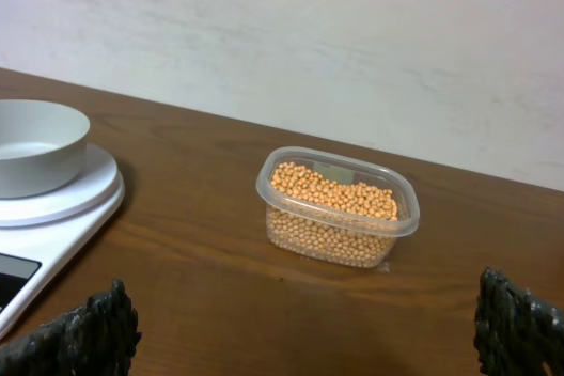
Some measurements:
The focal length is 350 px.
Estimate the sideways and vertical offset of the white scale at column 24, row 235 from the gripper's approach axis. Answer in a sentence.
It's 22.8 cm to the left and 8.2 cm down in the gripper's frame.
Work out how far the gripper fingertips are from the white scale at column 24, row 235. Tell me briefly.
I estimate 29.7 cm.
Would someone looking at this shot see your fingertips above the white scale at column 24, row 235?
No.
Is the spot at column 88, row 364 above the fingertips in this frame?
No.
